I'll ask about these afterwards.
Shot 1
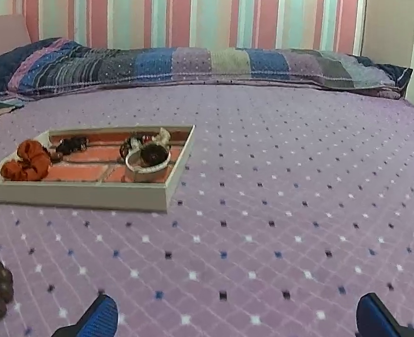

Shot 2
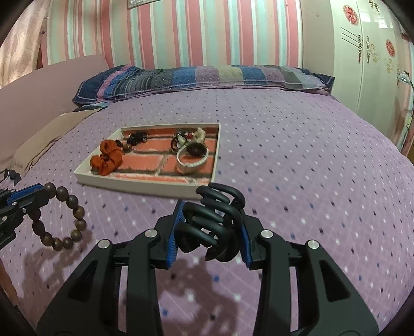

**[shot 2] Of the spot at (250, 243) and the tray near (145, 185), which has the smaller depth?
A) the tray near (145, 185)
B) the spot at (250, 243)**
B)

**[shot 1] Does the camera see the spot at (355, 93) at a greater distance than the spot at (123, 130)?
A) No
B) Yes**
B)

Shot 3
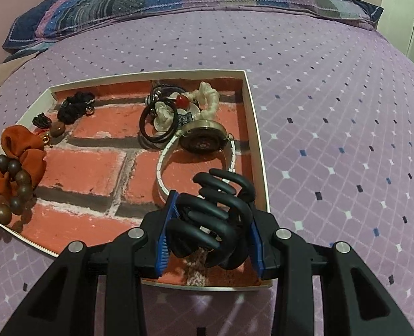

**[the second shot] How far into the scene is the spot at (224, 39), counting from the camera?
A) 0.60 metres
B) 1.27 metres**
B)

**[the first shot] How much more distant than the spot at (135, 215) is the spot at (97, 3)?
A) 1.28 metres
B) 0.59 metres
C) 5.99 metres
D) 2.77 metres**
A)

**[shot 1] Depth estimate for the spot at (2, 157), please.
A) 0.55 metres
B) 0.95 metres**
A)

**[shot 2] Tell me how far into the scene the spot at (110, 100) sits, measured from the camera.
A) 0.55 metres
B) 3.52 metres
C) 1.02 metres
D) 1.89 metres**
C)

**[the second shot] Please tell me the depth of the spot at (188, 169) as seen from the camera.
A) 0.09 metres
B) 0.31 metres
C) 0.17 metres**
B)

